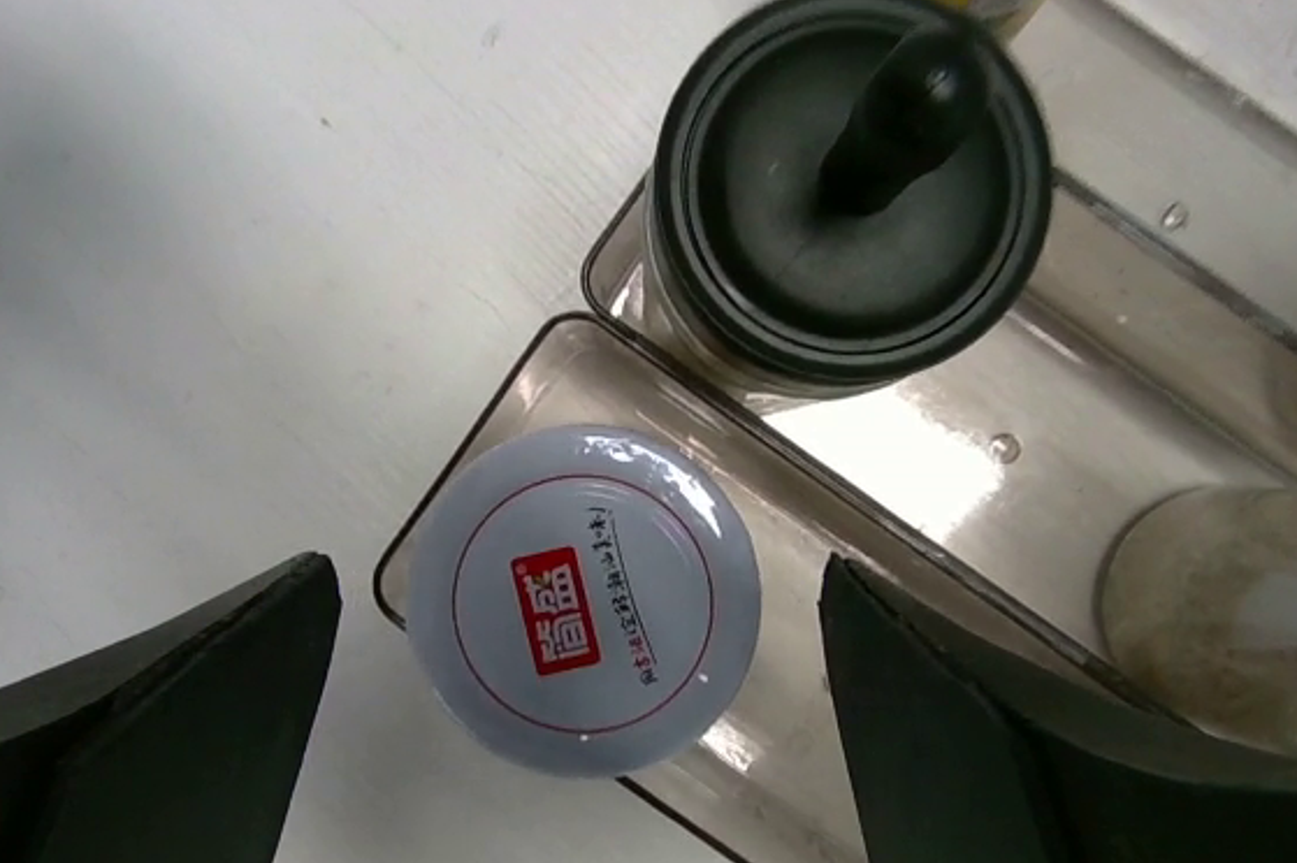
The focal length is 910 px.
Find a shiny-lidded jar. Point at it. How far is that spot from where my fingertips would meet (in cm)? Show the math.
Where the fingertips would meet: pixel (577, 579), depth ≈ 14.9 cm
Shiny-lidded jar: pixel (850, 191), depth ≈ 12.7 cm
Ahead = object depth - fingertip depth = 12.7 - 14.9 = -2.2 cm
Right of the fingertips ≈ 3.9 cm
Down from the fingertips ≈ -5.7 cm
Straight-line distance = √(ahead² + right² + down²) = √((-2.2)² + 3.9² + (-5.7)²) = 7.2 cm
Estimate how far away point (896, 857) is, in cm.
11.1
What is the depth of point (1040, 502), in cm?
24.8
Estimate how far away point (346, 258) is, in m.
0.252
